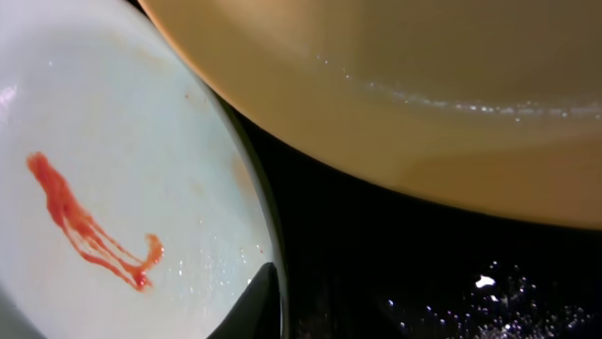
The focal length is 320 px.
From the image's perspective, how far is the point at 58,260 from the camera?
0.13 metres

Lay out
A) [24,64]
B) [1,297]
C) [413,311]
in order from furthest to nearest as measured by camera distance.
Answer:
[1,297] > [24,64] > [413,311]

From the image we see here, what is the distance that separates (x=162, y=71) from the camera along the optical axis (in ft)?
0.31

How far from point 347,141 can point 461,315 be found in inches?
2.31

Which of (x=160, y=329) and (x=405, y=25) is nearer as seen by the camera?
(x=405, y=25)

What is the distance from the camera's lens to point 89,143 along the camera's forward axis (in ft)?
0.37

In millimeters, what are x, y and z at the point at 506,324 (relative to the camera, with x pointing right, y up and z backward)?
(53, -40, -82)

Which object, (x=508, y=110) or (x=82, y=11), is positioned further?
(x=82, y=11)

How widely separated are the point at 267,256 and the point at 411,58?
6.9cm

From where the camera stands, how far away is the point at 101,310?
13.2 cm

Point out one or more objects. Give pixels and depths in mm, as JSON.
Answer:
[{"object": "tray", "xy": [406, 259], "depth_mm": 88}, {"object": "yellow plate", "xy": [426, 83], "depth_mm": 70}]

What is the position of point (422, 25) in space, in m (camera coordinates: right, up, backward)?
(0.025, 0.030, -0.066)

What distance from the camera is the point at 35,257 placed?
0.14m

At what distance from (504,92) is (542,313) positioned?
5.6 cm

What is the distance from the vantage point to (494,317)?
0.08 meters

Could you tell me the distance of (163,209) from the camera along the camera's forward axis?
10.8cm

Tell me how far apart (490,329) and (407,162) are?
0.06 meters

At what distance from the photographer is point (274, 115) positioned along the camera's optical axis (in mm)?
72
